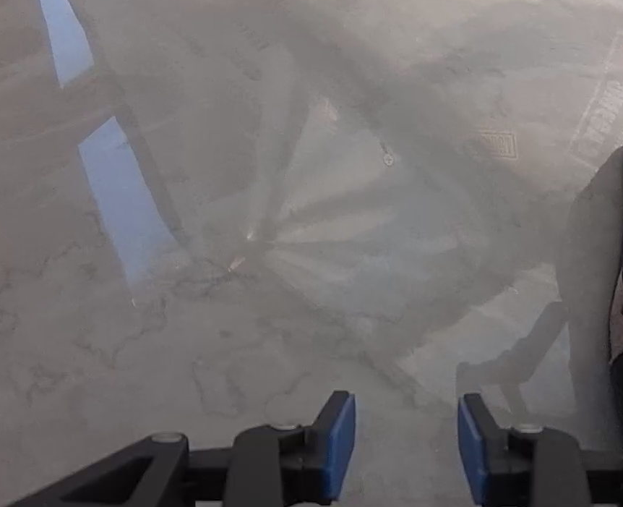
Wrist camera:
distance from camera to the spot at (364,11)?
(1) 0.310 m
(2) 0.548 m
(1)

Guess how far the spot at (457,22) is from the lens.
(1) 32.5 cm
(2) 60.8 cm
(1)

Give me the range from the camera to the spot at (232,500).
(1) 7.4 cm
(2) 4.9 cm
(1)

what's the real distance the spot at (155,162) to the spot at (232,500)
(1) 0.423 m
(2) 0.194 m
(2)

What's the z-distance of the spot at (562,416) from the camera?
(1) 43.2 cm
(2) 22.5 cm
(2)

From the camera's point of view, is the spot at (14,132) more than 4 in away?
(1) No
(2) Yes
(2)

